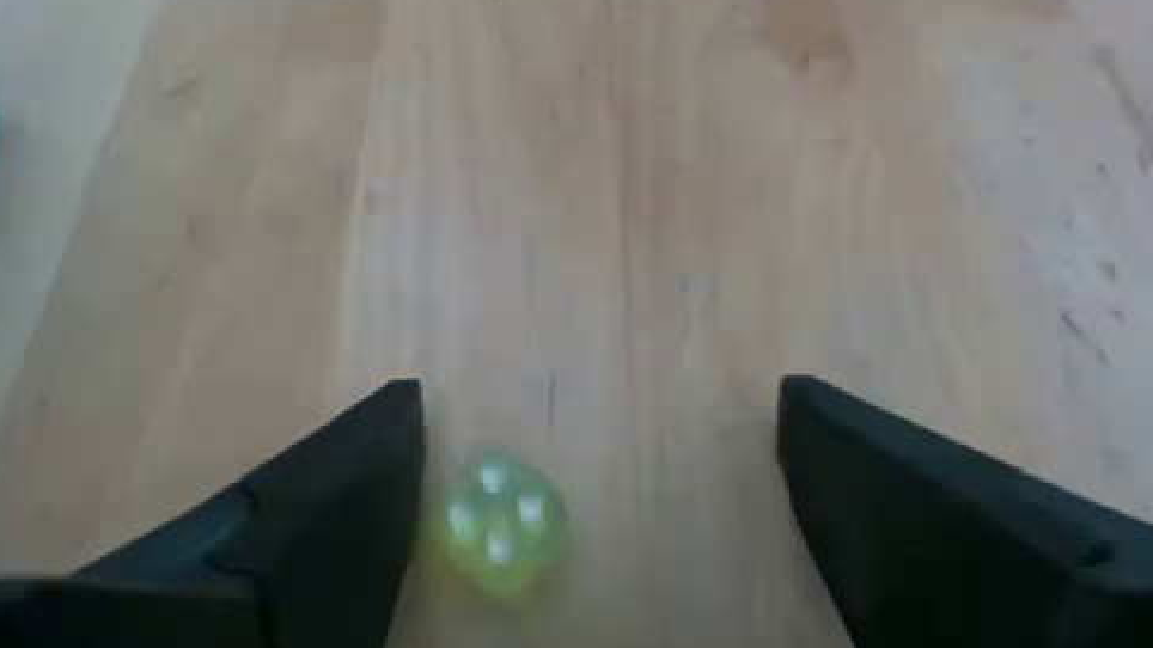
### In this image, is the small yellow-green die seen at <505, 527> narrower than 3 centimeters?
Yes.

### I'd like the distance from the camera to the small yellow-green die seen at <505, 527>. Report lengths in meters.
Around 0.09 meters.

